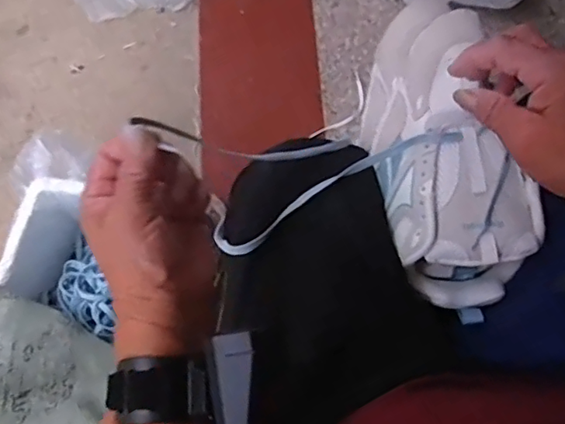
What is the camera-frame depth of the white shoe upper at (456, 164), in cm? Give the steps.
Opposite edges: (397, 15), (499, 301)
Actual size parallel to the image plane ≈ 25.6 cm
Size in the image = sqrt((499 - 397)^2 + (301 - 15)^2) = 304 px
Focal length ≈ 560 px
Depth = focal length * actual size / size in the image = 560 * 25.6 / 304 = 47.2 cm
